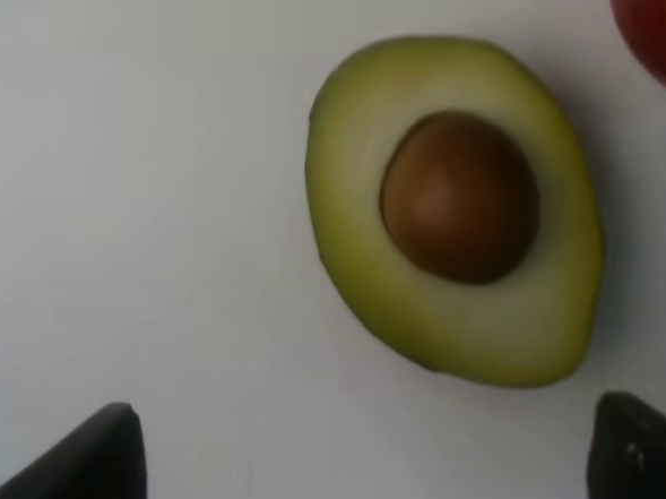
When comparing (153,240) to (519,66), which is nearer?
(519,66)

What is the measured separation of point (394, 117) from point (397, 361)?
0.08m

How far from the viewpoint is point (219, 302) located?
0.22 metres

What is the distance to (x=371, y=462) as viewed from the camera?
0.722 ft

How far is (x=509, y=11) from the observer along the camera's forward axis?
18.8cm

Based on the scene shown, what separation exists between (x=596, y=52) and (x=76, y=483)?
16.5 cm

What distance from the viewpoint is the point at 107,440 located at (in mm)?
106

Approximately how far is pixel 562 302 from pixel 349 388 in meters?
0.08

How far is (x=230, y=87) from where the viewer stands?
0.20 meters

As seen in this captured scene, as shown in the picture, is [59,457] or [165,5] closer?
[59,457]

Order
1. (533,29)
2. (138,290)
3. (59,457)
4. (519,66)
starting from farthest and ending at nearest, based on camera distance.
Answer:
(138,290)
(533,29)
(519,66)
(59,457)

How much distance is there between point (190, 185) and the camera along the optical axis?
0.21m

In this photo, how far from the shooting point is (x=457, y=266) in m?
0.16

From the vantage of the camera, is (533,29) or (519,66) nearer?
(519,66)

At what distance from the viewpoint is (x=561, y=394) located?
20.8 cm

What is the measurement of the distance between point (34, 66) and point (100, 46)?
21 millimetres

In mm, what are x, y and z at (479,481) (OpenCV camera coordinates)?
(46, 73, 216)

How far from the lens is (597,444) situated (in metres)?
0.12

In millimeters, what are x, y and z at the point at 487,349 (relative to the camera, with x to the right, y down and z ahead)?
(39, 25, 171)

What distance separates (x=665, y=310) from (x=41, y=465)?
0.559 ft

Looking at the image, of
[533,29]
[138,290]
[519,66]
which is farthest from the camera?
[138,290]

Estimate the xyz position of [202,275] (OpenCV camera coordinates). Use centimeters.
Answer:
(-4.0, 0.8, 21.4)
